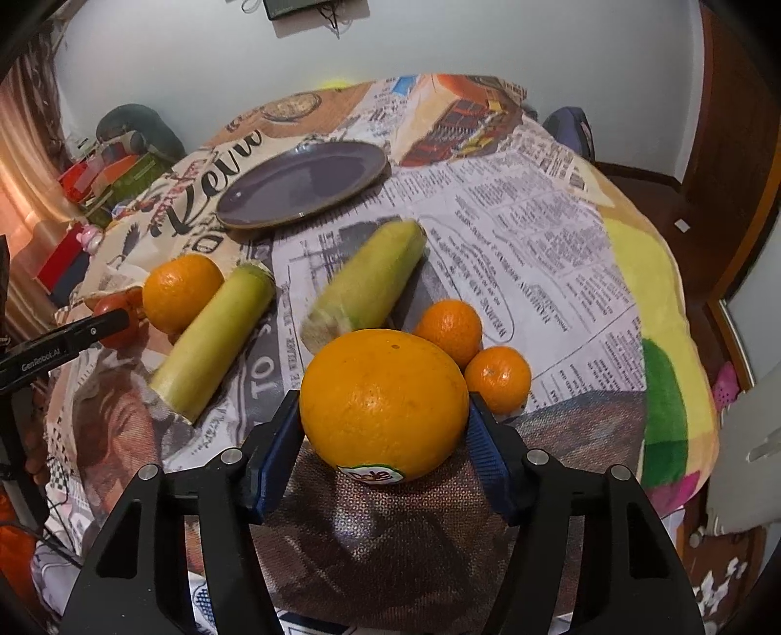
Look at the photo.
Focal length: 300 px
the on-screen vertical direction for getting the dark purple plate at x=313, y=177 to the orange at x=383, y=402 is down
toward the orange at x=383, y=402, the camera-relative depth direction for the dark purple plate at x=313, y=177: closer
